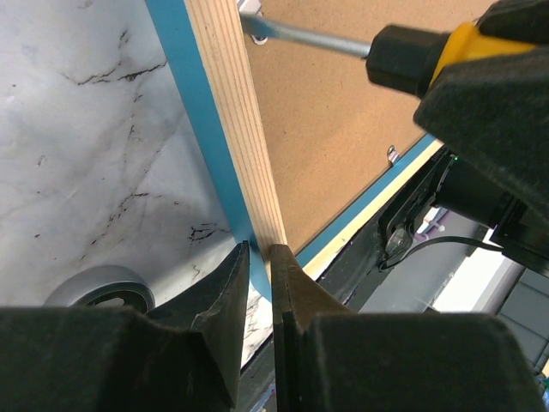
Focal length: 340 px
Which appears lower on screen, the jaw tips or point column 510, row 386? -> point column 510, row 386
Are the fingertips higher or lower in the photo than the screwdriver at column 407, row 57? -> lower
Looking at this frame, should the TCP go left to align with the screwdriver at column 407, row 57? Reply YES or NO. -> NO
